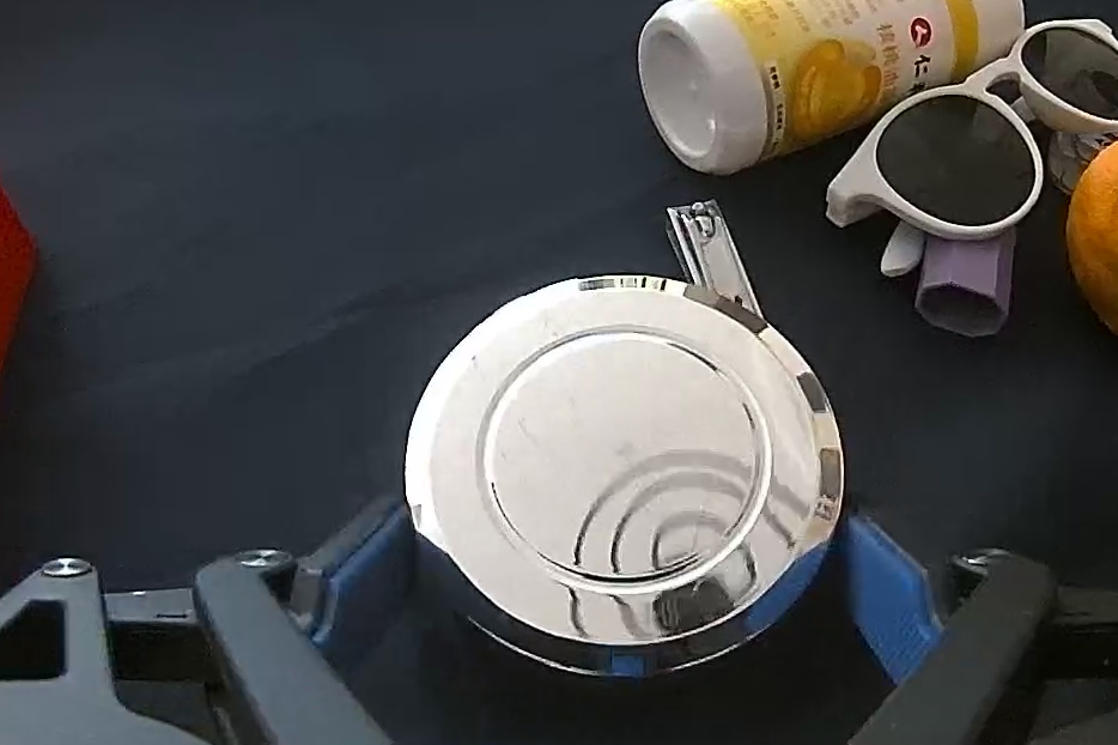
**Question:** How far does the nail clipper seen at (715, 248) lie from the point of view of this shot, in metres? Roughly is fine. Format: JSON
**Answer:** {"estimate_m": 0.21}

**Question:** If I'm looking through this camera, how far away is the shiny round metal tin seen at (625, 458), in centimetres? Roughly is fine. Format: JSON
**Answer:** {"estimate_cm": 14}

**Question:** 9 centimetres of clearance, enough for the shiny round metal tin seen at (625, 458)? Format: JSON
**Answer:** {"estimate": true}

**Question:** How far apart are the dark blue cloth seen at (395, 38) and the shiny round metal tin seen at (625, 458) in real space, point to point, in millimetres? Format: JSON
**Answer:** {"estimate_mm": 171}

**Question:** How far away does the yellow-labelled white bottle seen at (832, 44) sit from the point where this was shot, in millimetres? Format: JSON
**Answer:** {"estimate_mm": 205}

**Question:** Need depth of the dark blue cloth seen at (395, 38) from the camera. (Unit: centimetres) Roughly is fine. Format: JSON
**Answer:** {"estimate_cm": 26}

